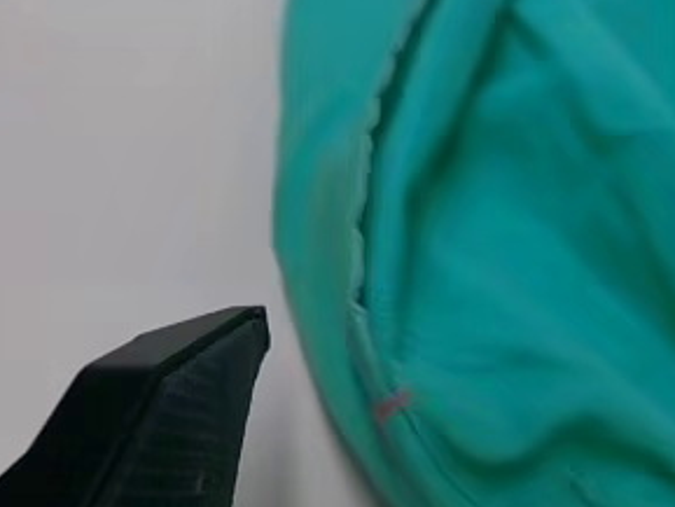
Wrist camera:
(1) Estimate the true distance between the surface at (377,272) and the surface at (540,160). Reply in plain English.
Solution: About 3.2 centimetres apart.
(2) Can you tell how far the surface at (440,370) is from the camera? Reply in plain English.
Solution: The camera is 12.3 centimetres from the surface at (440,370).
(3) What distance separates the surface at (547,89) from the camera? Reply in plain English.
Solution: Somewhere near 13.9 centimetres.
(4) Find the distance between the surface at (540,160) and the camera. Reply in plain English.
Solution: The surface at (540,160) sits about 13.8 centimetres away.
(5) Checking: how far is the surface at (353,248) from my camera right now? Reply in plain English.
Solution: Estimated at 12.9 centimetres.
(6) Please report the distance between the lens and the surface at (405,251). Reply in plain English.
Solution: Somewhere near 13.1 centimetres.
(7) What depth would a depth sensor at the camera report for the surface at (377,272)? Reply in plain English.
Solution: Approximately 12.7 centimetres.
